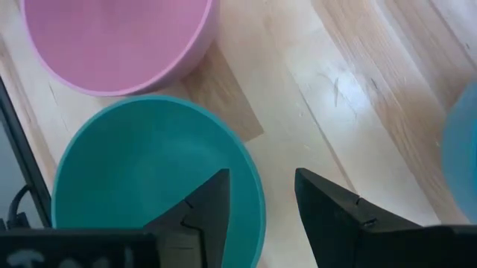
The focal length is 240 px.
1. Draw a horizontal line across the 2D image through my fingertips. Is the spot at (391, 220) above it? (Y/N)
N
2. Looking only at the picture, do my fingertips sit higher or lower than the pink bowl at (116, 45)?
lower
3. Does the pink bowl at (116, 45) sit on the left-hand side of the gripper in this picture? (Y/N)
Y
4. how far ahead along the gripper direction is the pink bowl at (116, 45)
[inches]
5.5 in
